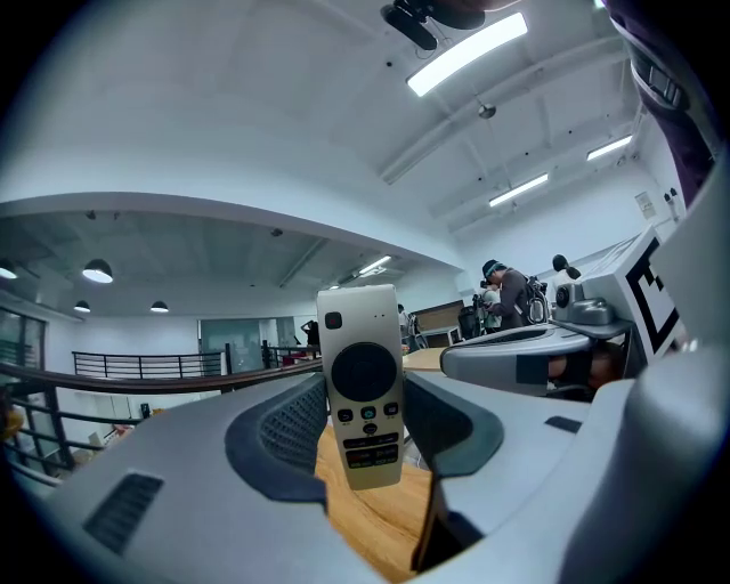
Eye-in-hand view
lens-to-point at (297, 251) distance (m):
5.0
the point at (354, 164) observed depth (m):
2.6
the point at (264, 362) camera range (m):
6.2
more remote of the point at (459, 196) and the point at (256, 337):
point at (256, 337)
